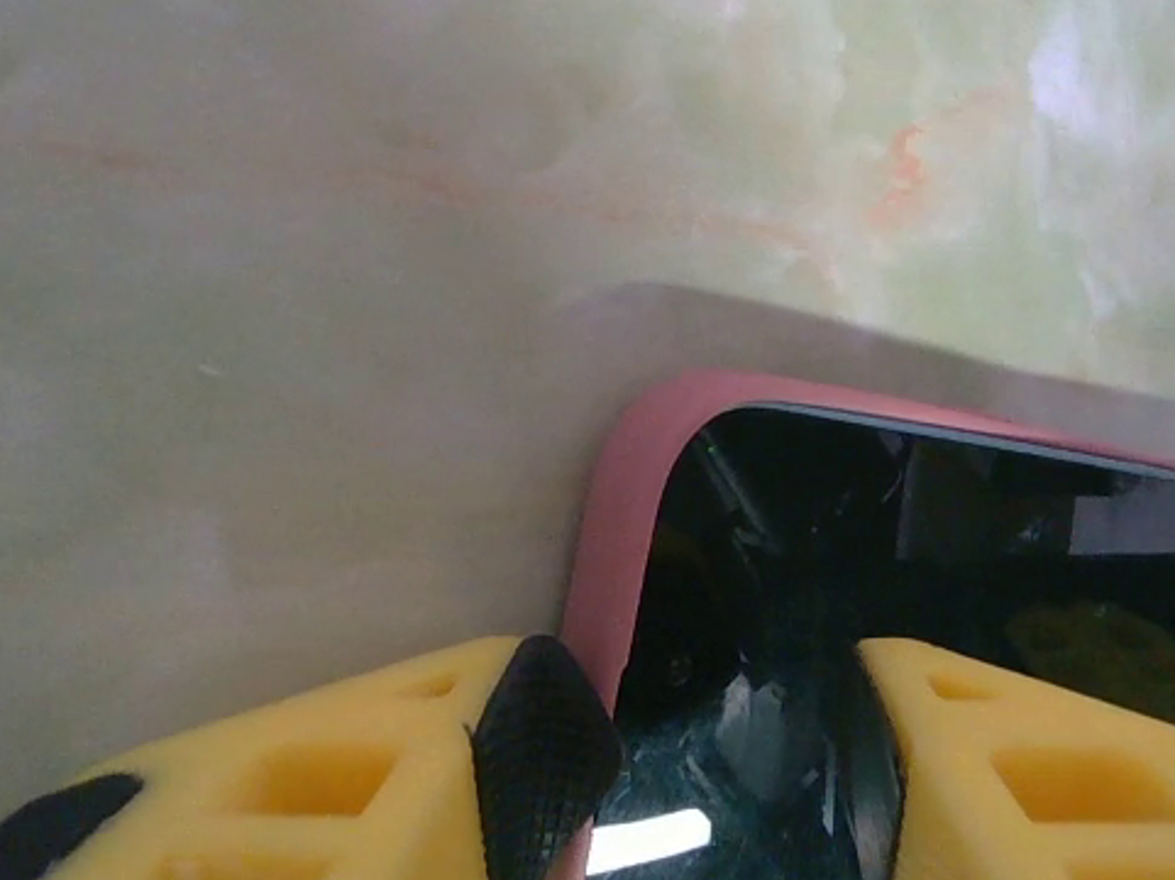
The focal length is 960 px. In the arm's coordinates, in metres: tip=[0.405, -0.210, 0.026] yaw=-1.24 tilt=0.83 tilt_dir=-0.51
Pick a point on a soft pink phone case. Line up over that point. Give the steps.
Soft pink phone case: at (626, 509)
Going straight down, the gripper lands at: (687, 622)
Gap right in the image ≈ -0.007 m
Gap up in the image ≈ 0.012 m
Image right, in the arm's axes = (cos(yaw), sin(yaw)) = (cos(-1.24), sin(-1.24)) = (0.325, -0.946)
Image up, in the arm's axes = (-sin(yaw), cos(yaw)) = (0.946, 0.325)
Move = gap right · image right + gap up · image up = -0.007 · (0.325, -0.946) + 0.012 · (0.946, 0.325) = (0.009, 0.011) m
Goal = tip + move = (0.405, -0.210) + (0.009, 0.011) = (0.414, -0.199) m
Distance to move = √(0.009² + 0.011²) = 0.014 m
Already lined up (within 0.02 m)? 0.014 < 0.02, so yes
